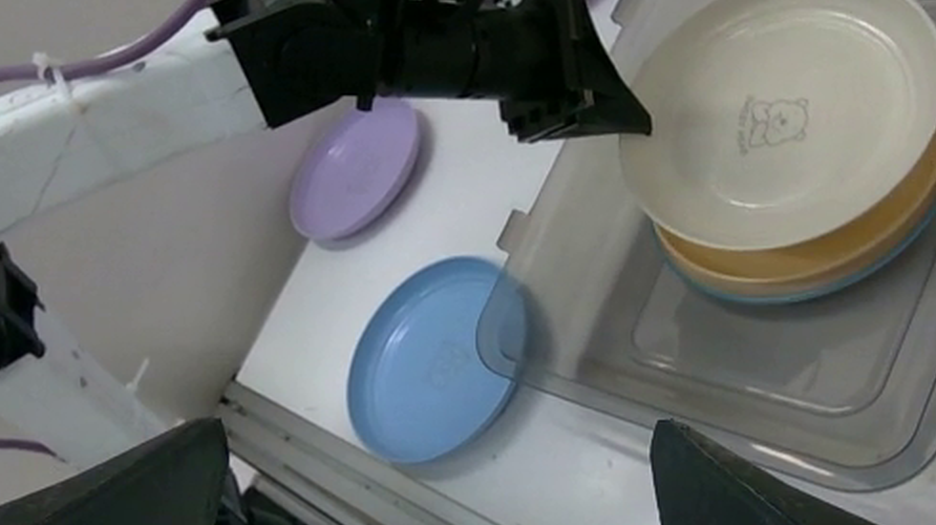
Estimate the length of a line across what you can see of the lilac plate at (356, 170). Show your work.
Physical span ≈ 19.8 cm
Edges: (298, 229), (415, 112)
Span in pixels = √((415 − 298)² + (229 − 112)²) = 165 px
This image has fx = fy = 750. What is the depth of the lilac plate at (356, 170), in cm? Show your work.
Distance = focal length × physical span ÷ span in pixels = 750 × 19.8 ÷ 165 = 90.0 cm
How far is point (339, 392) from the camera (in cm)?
76.0
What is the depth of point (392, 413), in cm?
68.8
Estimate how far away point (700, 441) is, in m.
0.126
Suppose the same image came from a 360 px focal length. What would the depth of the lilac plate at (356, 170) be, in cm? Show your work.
Distance = focal length × physical span ÷ span in pixels = 360 × 19.8 ÷ 165 = 43.2 cm
